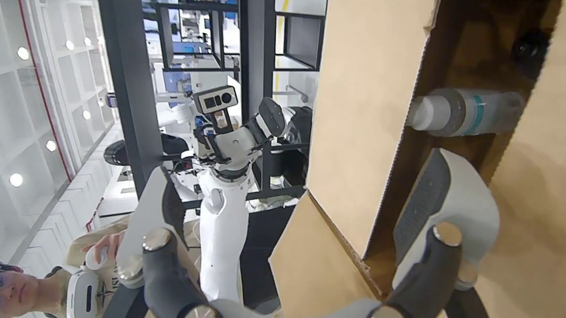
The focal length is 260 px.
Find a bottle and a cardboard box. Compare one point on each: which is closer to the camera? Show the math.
Bottle: pixel (449, 112), depth ~ 17.9 cm
Cardboard box: pixel (564, 285), depth ~ 8.2 cm
Comparison: 8.2 < 17.9
Closer to the camera: cardboard box
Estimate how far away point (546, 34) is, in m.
0.19
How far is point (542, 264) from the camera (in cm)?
8.9
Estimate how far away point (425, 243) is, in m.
0.07
